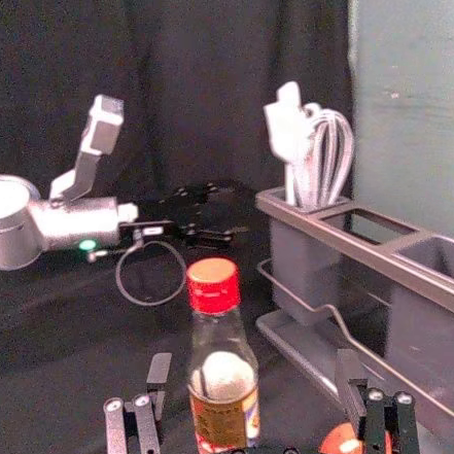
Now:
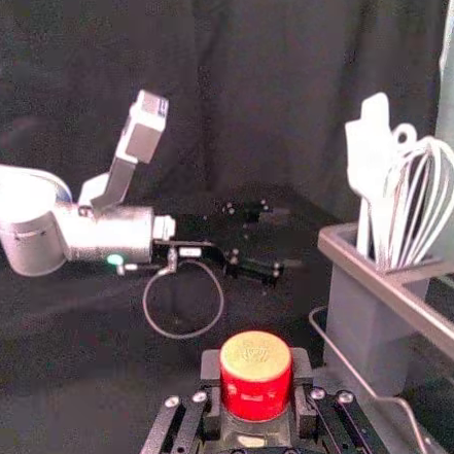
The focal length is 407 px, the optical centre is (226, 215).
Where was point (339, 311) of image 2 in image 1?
[280, 254]
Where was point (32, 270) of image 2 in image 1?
[12, 263]
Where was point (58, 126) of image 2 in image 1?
[9, 143]
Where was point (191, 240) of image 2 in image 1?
[153, 220]
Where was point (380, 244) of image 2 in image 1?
[303, 194]
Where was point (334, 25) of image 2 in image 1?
[255, 31]
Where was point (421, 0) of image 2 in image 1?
[327, 5]
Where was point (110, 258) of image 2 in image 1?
[83, 244]
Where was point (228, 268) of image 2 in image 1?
[186, 240]
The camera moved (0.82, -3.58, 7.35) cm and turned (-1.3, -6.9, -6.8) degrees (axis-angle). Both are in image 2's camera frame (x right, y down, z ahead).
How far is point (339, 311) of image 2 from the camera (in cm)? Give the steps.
In image 1: (280, 254)
Lens distortion: small
Corrected for the turn = (280, 254) rotated by (1.3, 6.9, 6.8) degrees = (326, 255)
Shift in y = 255 - 311 = -56 px
Pixels from centre = 255 - 215 = 40 px
Depth = (focal length * move down - pixels from centre * move ahead) / shift = (407 * (-3.58) - 40 * 7.35) / (-56) = (-1457.06 - 294) / (-56) = -1751.06 / (-56) = 31.3 cm
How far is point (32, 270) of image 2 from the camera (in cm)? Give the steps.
In image 1: (12, 263)
Lens distortion: small
Corrected for the turn = (12, 263) rotated by (1.3, 6.9, 6.8) degrees = (68, 230)
Shift in y = 230 - 270 = -40 px
Pixels from centre = 230 - 215 = 15 px
Depth = (focal length * move down - pixels from centre * move ahead) / shift = (407 * (-3.58) - 15 * 7.35) / (-40) = (-1457.06 - 110.25) / (-40) = -1567.31 / (-40) = 39.2 cm
